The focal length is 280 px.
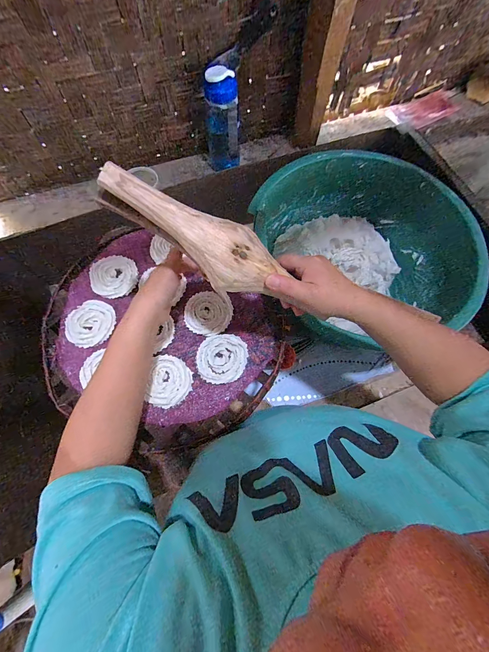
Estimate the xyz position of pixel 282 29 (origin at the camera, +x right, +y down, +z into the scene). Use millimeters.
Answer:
(72, -566, 535)

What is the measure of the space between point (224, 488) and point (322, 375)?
408mm

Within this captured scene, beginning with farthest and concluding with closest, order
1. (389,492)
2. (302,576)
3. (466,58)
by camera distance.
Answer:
(466,58) > (389,492) > (302,576)

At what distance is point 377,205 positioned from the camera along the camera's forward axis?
0.688 meters

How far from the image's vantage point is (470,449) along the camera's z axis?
0.797 ft

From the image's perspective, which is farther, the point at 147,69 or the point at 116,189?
the point at 147,69

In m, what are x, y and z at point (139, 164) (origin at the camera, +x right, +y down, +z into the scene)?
(-0.260, -0.401, 0.693)

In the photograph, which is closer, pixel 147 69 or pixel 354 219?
pixel 147 69

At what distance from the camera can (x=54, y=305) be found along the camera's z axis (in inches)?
18.10

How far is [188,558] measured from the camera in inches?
8.23

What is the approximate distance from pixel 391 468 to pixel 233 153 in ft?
2.207

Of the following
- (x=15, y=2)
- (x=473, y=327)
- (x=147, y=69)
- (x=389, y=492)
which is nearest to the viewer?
(x=389, y=492)

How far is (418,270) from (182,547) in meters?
0.712

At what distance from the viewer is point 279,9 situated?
0.504m

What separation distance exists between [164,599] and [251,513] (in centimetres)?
8.7

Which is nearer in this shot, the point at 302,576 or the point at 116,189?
the point at 302,576

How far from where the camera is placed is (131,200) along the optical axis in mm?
262

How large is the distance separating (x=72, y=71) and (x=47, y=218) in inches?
12.40

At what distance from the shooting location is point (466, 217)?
558mm

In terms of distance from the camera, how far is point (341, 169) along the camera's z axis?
0.641m

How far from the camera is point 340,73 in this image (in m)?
0.668

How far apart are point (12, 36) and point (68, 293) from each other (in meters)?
0.397

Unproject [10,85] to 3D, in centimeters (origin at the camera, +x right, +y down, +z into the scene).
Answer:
(-40.3, -41.4, 47.7)
